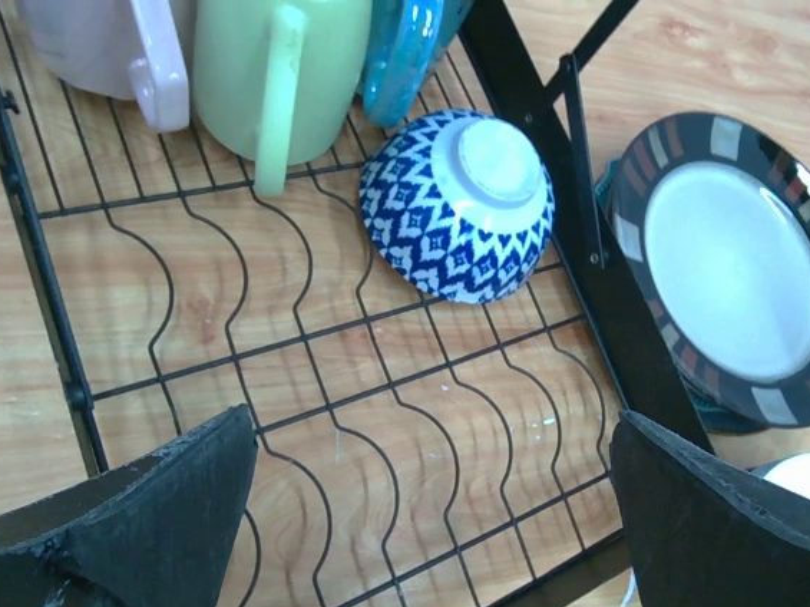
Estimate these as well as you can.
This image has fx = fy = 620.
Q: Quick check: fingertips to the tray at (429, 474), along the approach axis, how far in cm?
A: 8.1 centimeters
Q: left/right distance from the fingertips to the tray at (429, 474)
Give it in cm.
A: Left: 0.4 centimeters
